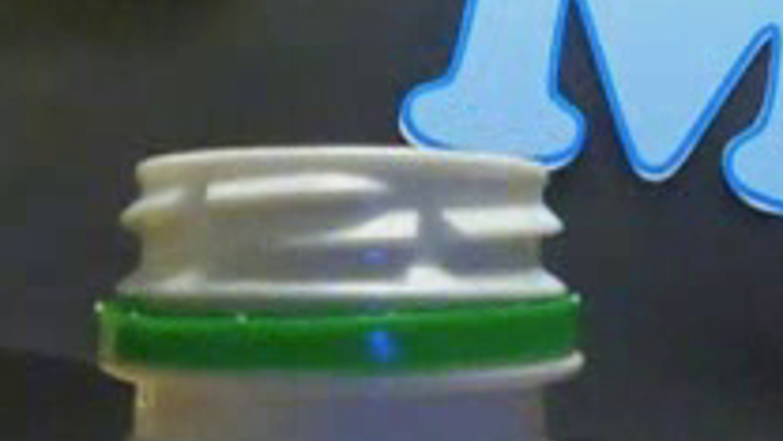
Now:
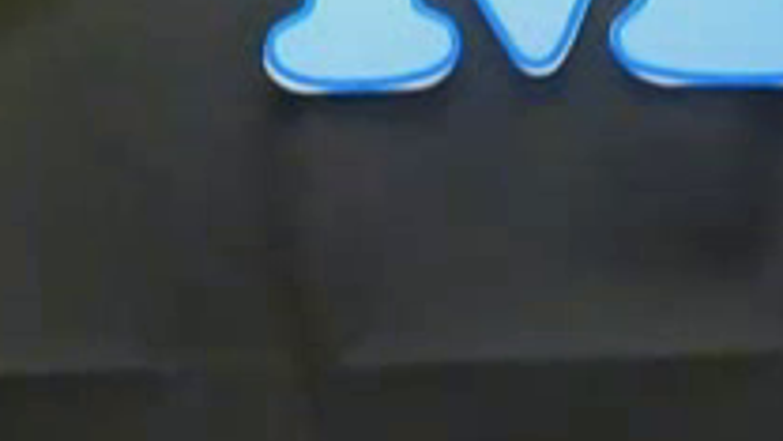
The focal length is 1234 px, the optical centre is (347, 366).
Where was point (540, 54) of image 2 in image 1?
[656, 160]
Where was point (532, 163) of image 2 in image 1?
[625, 263]
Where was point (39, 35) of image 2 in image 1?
[189, 52]
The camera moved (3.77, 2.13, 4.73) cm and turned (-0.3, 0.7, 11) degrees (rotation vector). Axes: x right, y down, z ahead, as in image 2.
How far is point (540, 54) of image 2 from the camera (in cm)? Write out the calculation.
Match in image 1: (656, 160)
Lens distortion: too large to triangulate
Depth ≈ 66.5 cm
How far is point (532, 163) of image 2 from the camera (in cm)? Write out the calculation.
Match in image 1: (625, 263)
Lens distortion: too large to triangulate
Depth ≈ 67.0 cm
